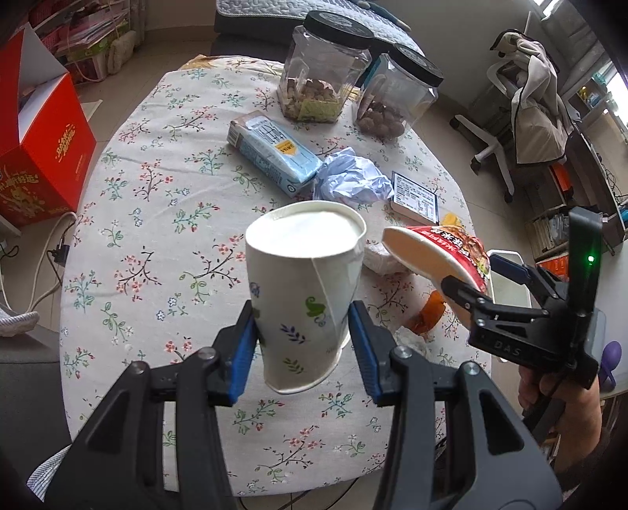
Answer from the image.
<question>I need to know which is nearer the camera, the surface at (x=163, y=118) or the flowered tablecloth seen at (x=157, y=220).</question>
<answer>the flowered tablecloth seen at (x=157, y=220)</answer>
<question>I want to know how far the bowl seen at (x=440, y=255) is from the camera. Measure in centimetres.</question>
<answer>18.6 cm</answer>
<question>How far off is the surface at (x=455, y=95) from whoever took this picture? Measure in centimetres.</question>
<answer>105.8 cm</answer>
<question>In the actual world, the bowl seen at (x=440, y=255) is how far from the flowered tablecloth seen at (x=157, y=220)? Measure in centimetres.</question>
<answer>28.1 cm</answer>
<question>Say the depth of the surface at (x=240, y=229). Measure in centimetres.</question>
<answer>25.0 cm</answer>
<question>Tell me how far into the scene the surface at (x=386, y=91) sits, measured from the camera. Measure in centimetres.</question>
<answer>28.9 cm</answer>
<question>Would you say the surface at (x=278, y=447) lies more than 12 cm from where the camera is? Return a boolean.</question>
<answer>true</answer>
